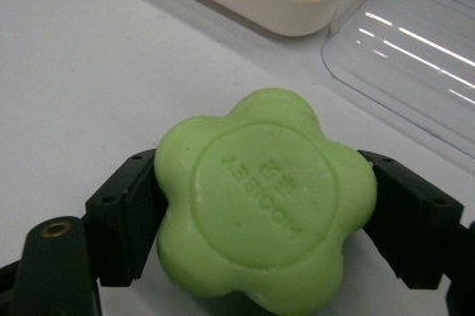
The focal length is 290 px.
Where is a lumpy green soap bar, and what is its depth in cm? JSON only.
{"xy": [267, 187], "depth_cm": 6.5}
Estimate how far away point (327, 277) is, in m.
0.06
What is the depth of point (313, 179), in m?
0.07
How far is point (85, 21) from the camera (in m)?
0.15
